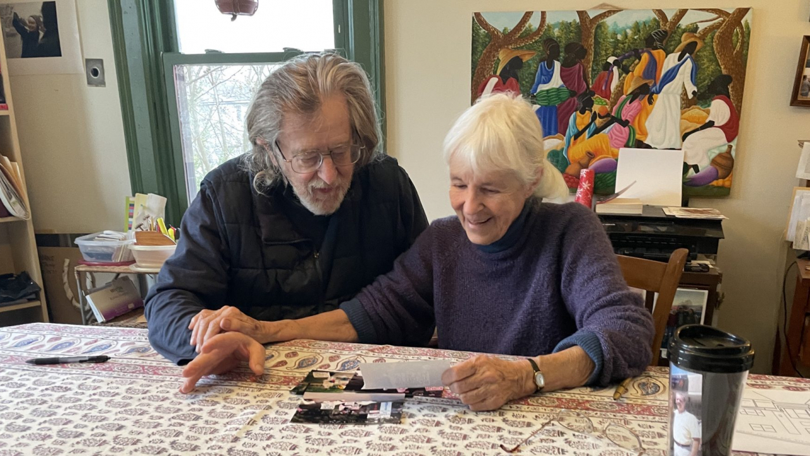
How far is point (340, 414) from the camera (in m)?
0.943
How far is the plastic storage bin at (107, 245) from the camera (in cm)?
262.1
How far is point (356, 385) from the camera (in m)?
1.031
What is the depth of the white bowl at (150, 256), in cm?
247.3
